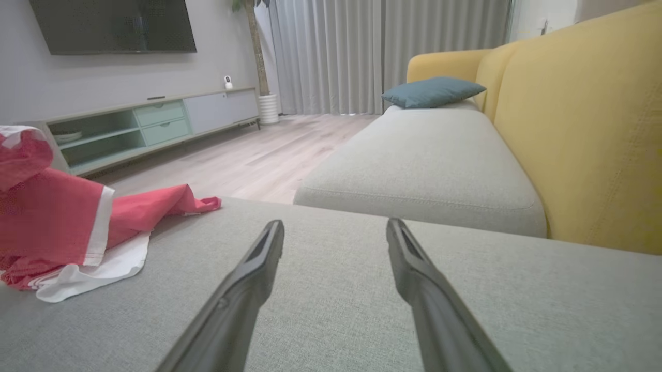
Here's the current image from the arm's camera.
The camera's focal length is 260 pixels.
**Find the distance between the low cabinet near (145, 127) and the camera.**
I'd estimate 1950 millimetres.

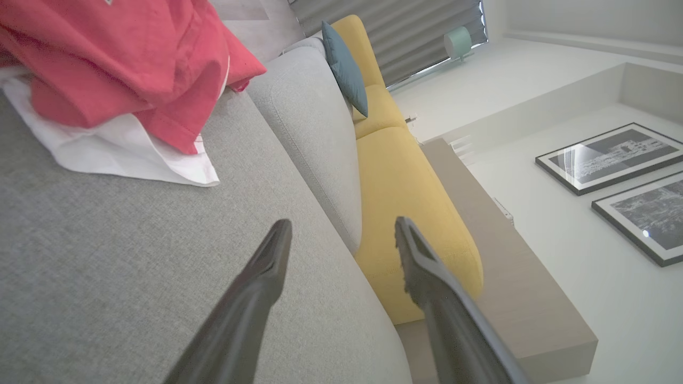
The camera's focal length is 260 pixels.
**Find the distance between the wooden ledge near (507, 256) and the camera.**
I'd estimate 999 millimetres.

